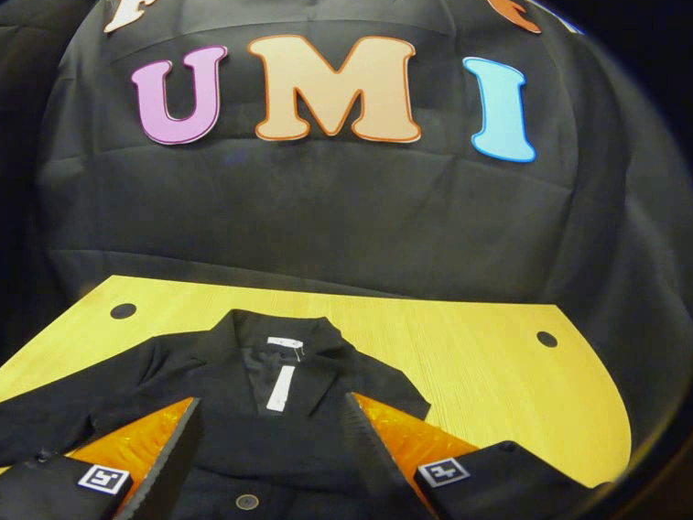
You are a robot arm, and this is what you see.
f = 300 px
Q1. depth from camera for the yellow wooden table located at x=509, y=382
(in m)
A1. It's about 0.392 m away.

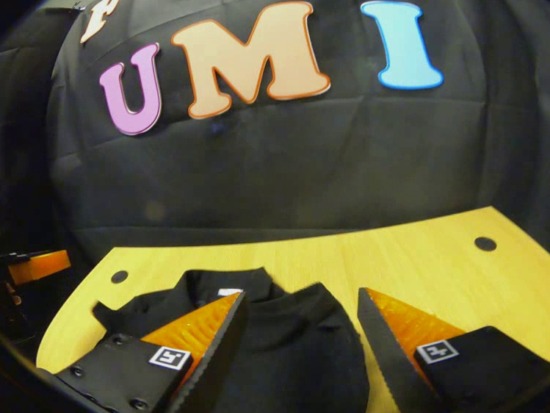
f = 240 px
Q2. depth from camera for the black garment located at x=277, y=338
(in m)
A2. It's about 0.285 m away.

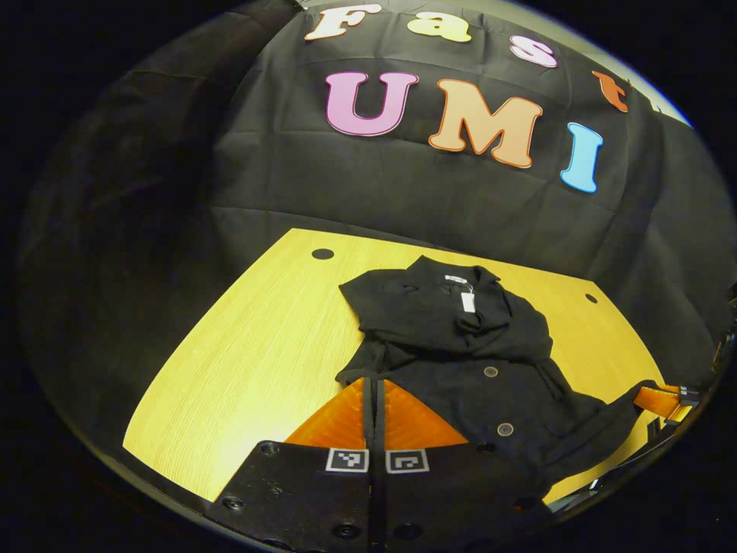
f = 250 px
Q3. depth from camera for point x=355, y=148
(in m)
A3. It's about 0.661 m away.

